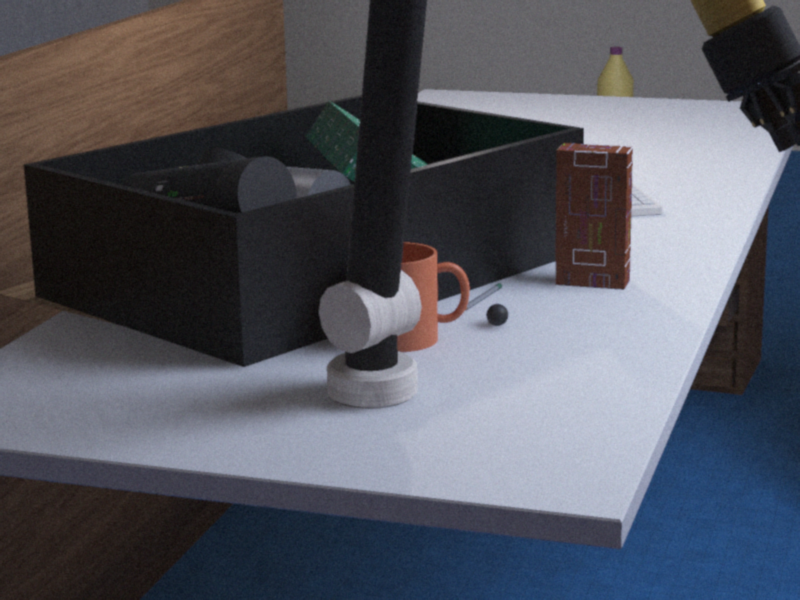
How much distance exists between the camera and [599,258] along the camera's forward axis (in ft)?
6.768

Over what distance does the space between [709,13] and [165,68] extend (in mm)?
1776

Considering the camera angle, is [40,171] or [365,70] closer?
[365,70]

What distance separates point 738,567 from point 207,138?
143.4 cm

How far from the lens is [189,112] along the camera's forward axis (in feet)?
10.046

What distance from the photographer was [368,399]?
5.538ft

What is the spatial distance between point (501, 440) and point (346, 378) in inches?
7.19

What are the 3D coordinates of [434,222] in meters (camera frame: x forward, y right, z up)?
(1.999, 0.042, 0.094)

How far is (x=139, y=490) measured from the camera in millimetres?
1576

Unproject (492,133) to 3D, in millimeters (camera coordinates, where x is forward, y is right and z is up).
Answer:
(2276, 127, 229)

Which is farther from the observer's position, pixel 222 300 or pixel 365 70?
pixel 222 300

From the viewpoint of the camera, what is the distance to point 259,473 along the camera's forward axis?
1.543 meters

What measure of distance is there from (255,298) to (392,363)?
0.636 feet

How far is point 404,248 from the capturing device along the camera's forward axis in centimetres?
190.9

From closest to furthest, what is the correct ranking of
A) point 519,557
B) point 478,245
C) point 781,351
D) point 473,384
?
point 473,384 → point 478,245 → point 519,557 → point 781,351

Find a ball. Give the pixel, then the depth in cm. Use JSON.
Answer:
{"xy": [497, 314], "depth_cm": 192.6}

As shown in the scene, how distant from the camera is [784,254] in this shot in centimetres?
506.9

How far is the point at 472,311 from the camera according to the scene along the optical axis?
1995 mm
